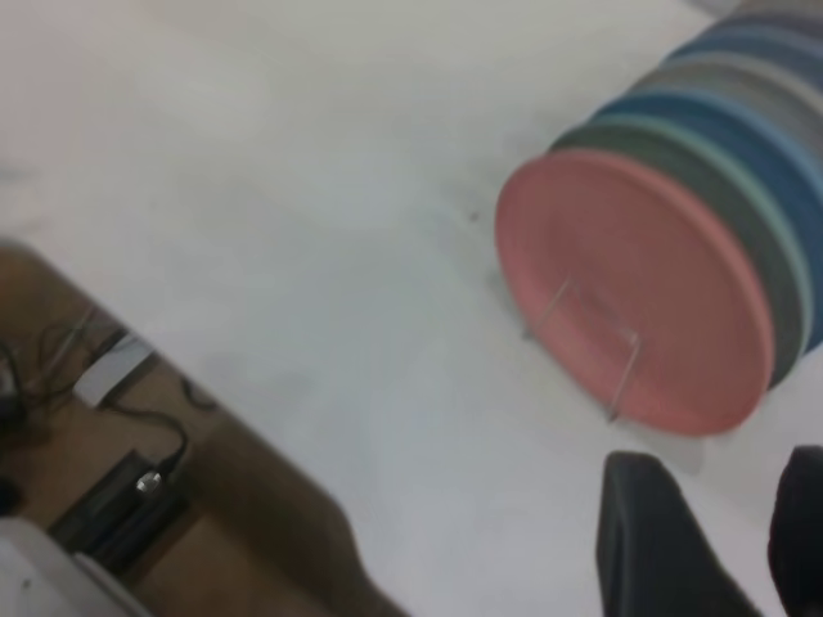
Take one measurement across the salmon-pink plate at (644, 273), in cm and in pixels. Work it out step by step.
Physical span ≈ 19.0 cm
Edges: (518, 169), (755, 406)
Span in pixels = √((755 − 518)² + (406 − 169)²) = 335 px
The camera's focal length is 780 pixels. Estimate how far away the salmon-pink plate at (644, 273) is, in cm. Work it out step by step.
Depth = focal length × physical span / span in pixels = 780 × 19.0 / 335 = 44.2 cm
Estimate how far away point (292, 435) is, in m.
0.53
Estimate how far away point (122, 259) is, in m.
0.59
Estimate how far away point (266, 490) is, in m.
1.36
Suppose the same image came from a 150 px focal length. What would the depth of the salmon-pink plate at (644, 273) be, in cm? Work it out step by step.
Depth = focal length × physical span / span in pixels = 150 × 19.0 / 335 = 8.5 cm
